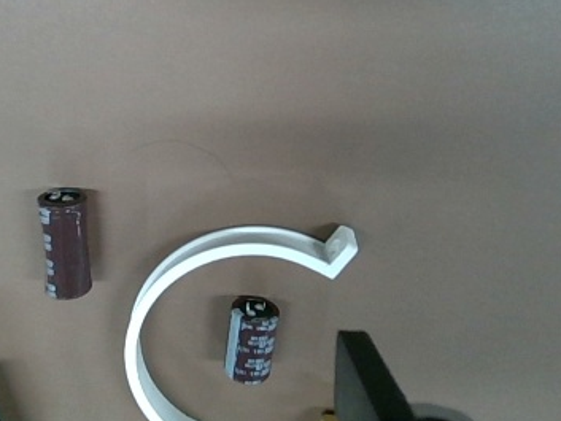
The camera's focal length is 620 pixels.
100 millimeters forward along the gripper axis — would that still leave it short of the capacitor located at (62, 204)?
Yes.
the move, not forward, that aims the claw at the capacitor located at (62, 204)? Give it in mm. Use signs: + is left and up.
(66, 2)
